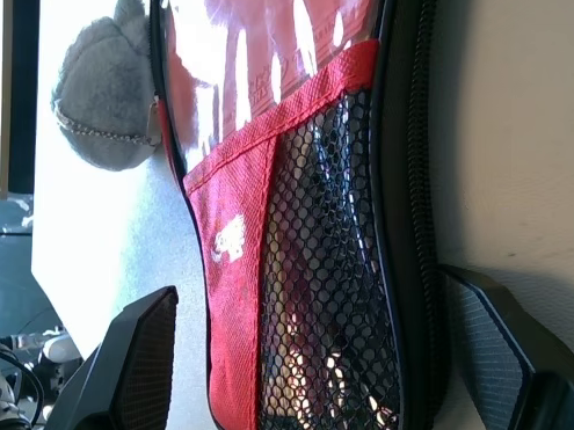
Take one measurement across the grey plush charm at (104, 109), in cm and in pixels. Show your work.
Real size ~ 8.1 cm
Edge pixels: (95, 22), (111, 169)
Size in the image = sqrt((111 - 95)**2 + (169 - 22)**2) = 148 px
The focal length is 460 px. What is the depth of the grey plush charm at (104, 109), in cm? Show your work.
Depth = focal length * real size / size in the image = 460 * 8.1 / 148 = 25.2 cm
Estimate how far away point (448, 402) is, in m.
0.143
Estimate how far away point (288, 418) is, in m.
0.159
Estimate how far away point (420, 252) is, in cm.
13.2
